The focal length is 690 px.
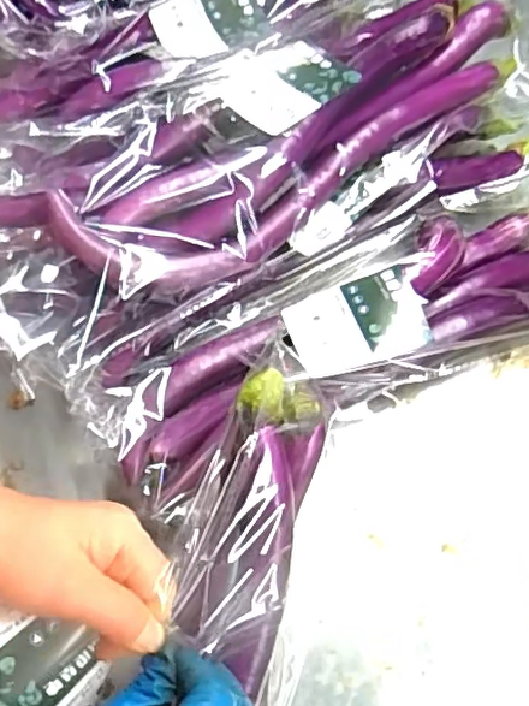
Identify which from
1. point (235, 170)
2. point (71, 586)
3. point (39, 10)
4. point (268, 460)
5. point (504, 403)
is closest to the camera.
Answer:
point (71, 586)

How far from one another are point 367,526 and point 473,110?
302 millimetres

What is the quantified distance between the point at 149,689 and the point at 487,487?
25.8 cm

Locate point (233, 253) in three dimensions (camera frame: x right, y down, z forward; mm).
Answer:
(-20, -63, 438)

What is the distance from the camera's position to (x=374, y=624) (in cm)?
42.2

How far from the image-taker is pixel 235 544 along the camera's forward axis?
0.331m

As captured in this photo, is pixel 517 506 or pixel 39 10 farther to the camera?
pixel 39 10

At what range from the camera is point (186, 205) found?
42.7cm

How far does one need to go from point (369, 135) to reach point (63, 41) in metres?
0.261

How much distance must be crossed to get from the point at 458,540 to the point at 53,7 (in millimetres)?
490

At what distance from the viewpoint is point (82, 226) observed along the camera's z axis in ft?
1.335

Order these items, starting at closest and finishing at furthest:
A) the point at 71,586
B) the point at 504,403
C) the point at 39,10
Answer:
the point at 71,586 < the point at 504,403 < the point at 39,10

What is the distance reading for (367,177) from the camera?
47.5 cm

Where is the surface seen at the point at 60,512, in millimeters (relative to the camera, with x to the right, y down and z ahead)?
(-91, 71, 301)

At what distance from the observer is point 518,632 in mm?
423

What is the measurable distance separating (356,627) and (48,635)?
0.201 metres

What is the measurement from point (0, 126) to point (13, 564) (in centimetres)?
36.4

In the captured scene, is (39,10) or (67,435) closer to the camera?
(67,435)

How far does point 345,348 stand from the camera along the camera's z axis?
42.0cm

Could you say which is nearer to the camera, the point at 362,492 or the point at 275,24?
the point at 362,492

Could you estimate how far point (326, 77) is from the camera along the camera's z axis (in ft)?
1.535

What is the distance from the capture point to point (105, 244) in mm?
409

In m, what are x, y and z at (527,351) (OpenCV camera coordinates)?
(0.183, 0.000, 0.499)
